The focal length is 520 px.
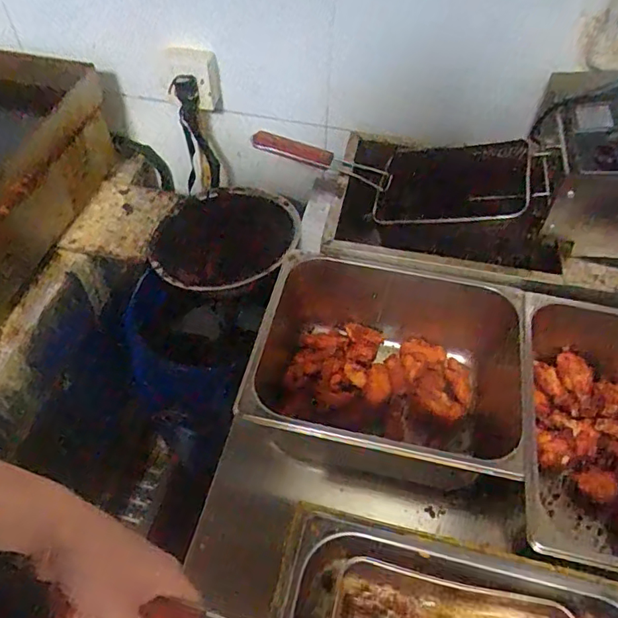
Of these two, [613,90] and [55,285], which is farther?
[55,285]

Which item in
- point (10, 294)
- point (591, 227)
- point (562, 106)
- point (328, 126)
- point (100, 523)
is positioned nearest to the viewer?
point (100, 523)

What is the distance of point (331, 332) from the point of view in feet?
2.611

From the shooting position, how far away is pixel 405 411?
708 mm

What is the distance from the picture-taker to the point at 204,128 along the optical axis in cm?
104.0

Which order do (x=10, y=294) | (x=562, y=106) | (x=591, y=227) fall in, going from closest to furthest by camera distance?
(x=591, y=227)
(x=562, y=106)
(x=10, y=294)

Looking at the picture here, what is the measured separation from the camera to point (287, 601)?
0.468m

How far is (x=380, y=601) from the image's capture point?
499 millimetres

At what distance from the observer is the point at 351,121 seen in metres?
0.949

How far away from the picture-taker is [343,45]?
73.0 cm

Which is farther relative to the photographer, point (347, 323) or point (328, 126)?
point (328, 126)

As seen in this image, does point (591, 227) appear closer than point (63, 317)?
Yes

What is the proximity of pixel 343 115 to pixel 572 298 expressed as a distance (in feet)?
1.652

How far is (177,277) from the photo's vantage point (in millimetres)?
950

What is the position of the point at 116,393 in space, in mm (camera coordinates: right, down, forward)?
(-337, 147, 912)

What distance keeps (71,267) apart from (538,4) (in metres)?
0.838

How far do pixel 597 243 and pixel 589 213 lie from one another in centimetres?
4.2

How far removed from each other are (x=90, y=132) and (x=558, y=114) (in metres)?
0.825

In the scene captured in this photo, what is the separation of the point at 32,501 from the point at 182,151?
0.846m

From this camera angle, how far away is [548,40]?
76.8 centimetres

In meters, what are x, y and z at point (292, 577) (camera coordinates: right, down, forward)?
(-0.015, 0.243, 0.473)

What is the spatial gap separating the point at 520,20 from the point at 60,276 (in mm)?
834

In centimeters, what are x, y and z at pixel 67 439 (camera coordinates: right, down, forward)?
(-39.0, 21.1, 84.3)
